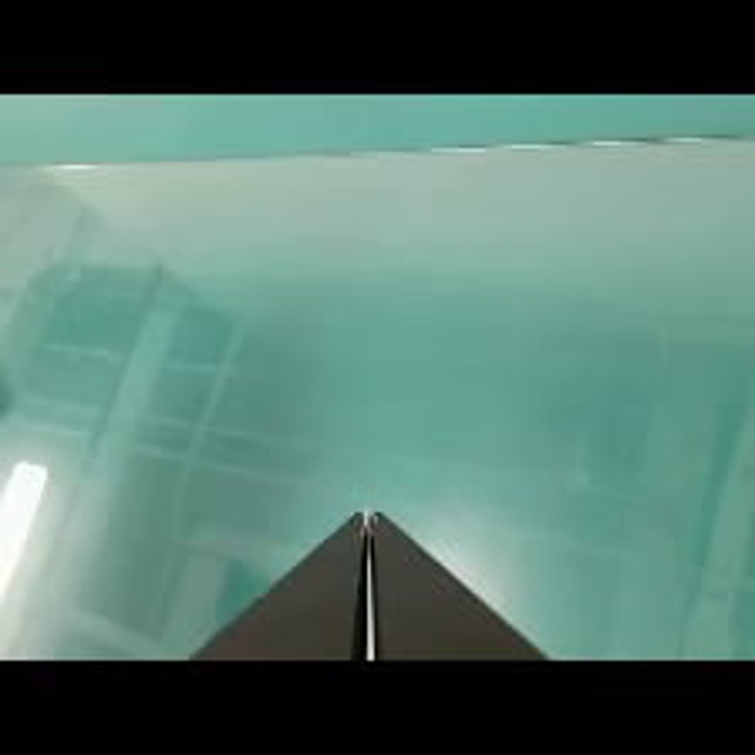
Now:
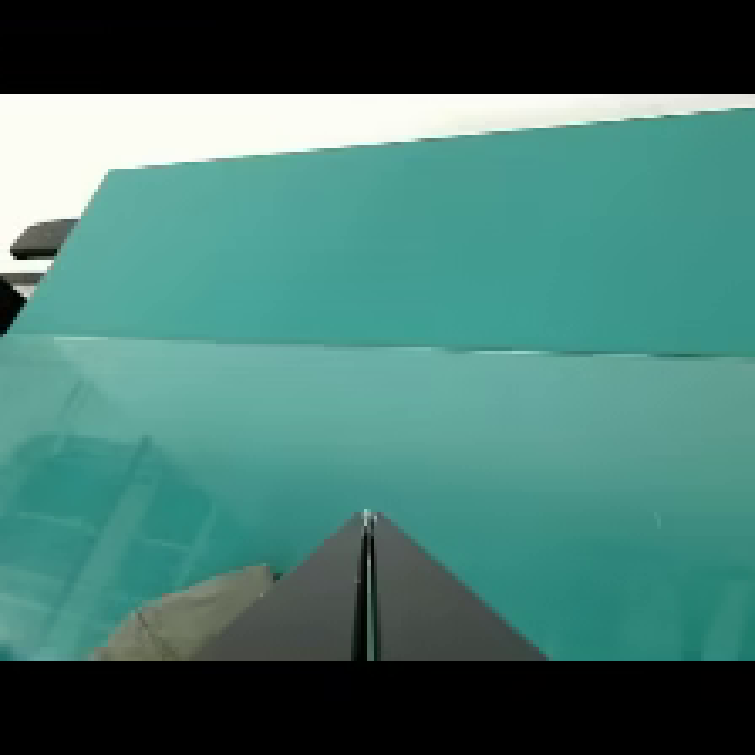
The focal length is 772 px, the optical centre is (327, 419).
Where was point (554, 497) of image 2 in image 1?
[534, 331]
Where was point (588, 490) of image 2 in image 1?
[573, 321]
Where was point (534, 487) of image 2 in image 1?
[510, 321]
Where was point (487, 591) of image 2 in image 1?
[456, 448]
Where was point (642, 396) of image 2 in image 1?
[642, 196]
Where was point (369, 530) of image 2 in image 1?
on the gripper
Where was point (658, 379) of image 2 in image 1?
[664, 172]
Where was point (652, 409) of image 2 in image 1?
[654, 213]
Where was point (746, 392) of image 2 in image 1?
out of view
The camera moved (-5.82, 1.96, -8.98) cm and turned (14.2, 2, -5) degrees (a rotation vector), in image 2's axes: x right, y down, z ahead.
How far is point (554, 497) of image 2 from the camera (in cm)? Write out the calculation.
In image 1: (534, 331)
Lens distortion: small
Without the rotation = (534, 331) rotated by (-14.2, -2, 5) degrees = (505, 540)
Disparity in x = 505 − 554 = -49 px
Pixels from centre = 505 − 327 = 178 px
Depth = (focal length × move right − pixels from centre × move ahead) ÷ disparity = (772 × (-5.82) − 178 × (-8.98)) ÷ (-49) = (-4493.04 − (-1598.44)) ÷ (-49) = -2894.6 ÷ (-49) = 59.1 cm
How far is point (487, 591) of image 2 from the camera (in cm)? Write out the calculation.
In image 1: (456, 448)
Lens distortion: small
Without the rotation = (456, 448) rotated by (-14.2, -2, 5) degrees = (422, 655)
Disparity in x = 422 − 487 = -65 px
Pixels from centre = 422 − 327 = 95 px
Depth = (focal length × move right − pixels from centre × move ahead) ÷ disparity = (772 × (-5.82) − 95 × (-8.98)) ÷ (-65) = (-4493.04 − (-853.1)) ÷ (-65) = -3639.94 ÷ (-65) = 56.0 cm
